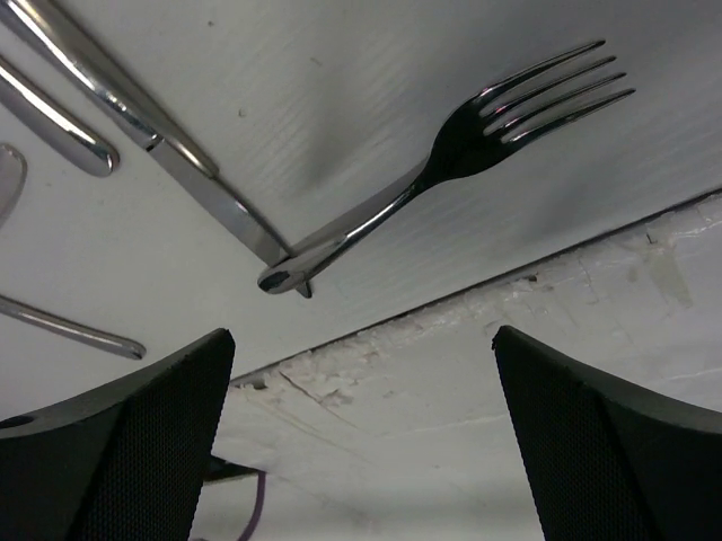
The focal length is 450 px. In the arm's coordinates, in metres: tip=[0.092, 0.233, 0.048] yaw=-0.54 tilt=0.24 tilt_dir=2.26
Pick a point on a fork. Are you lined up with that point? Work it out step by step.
Fork: pixel (475, 140)
Spot straight below the gripper: (391, 245)
Gap right in the picture ≈ 0.026 m
Gap up in the picture ≈ 0.050 m
Picture right, in the arm's axes = (cos(yaw), sin(yaw)) = (cos(-0.54), sin(-0.54)) = (0.858, -0.514)
Picture up, in the arm's axes = (-sin(yaw), cos(yaw)) = (0.514, 0.858)
Move = gap right × picture right + gap up × picture up = 0.026 × (0.858, -0.514) + 0.050 × (0.514, 0.858) = (0.048, 0.030) m
Target = tip + move = (0.092, 0.233) + (0.048, 0.030) = (0.140, 0.263) m
Distance to move = √(0.048² + 0.030²) = 0.057 m
Lined up (within 0.02 m)? 0.057 ≥ 0.02, so no
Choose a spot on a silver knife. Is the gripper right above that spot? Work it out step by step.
Silver knife: pixel (38, 21)
Spot straight below the gripper: (391, 245)
Gap right in the picture ≈ -0.113 m
Gap up in the picture ≈ 0.077 m
Picture right, in the arm's axes = (cos(yaw), sin(yaw)) = (cos(-0.54), sin(-0.54)) = (0.858, -0.514)
Picture up, in the arm's axes = (-sin(yaw), cos(yaw)) = (0.514, 0.858)
Move = gap right × picture right + gap up × picture up = -0.113 × (0.858, -0.514) + 0.077 × (0.514, 0.858) = (-0.057, 0.124) m
Target = tip + move = (0.092, 0.233) + (-0.057, 0.124) = (0.035, 0.357) m
Distance to move = √((-0.057)² + 0.124²) = 0.136 m
Lined up (within 0.02 m)? 0.136 ≥ 0.02, so no
